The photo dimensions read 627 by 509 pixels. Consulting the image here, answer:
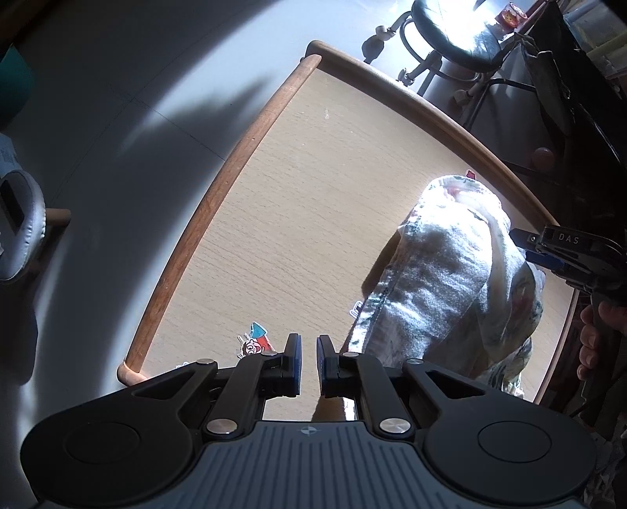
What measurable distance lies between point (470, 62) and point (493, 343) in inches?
29.01

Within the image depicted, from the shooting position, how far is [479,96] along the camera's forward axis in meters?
0.794

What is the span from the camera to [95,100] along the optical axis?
0.609 metres

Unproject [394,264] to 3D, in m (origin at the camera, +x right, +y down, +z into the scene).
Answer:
(0.071, -0.004, 0.239)

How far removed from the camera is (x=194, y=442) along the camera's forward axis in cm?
5.4

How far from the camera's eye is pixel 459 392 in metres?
0.073

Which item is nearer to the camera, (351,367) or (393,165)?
(351,367)

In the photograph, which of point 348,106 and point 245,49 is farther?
point 245,49

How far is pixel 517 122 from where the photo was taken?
851mm

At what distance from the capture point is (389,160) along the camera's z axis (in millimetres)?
258

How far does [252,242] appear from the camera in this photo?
23.9 centimetres

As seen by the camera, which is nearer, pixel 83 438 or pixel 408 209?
pixel 83 438

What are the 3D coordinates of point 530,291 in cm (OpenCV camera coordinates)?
(20.1, 1.9, 21.1)

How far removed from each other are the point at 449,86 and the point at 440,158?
2.701 ft

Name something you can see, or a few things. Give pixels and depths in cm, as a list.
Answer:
- light floral garment (443, 274): 22.0 cm
- small wooden table (294, 195): 24.4 cm

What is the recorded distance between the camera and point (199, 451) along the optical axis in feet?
0.170

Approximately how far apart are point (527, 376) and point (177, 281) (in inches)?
16.67

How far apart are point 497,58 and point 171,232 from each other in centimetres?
104.3
